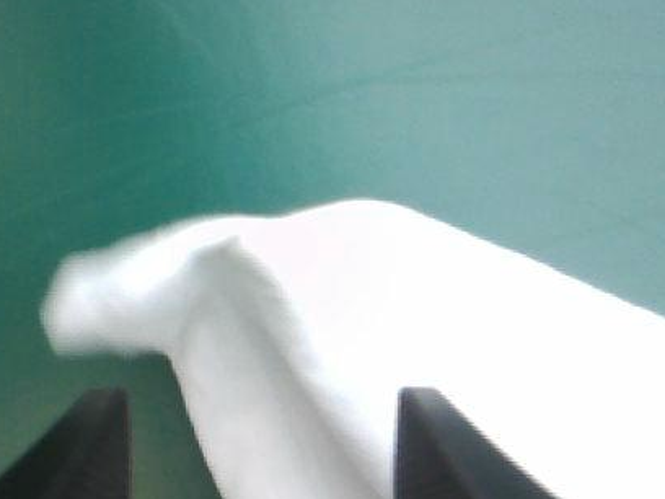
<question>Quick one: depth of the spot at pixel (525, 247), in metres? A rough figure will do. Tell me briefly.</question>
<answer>Depth: 0.17 m.</answer>
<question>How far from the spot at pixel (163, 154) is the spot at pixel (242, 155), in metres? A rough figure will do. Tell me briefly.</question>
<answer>roughly 0.02 m</answer>
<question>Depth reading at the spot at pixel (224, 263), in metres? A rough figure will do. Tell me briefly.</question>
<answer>Roughly 0.16 m from the viewpoint.</answer>
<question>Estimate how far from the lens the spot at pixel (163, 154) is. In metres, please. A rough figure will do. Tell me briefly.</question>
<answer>0.17 m, roughly.</answer>
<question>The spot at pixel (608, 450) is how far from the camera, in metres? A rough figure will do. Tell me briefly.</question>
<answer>About 0.15 m from the camera.</answer>
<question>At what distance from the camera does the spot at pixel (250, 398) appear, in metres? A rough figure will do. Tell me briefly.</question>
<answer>0.16 m, roughly.</answer>
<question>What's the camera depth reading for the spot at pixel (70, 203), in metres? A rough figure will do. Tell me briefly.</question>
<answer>Around 0.17 m.</answer>
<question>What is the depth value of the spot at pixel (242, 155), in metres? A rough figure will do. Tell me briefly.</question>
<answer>0.17 m or so.</answer>
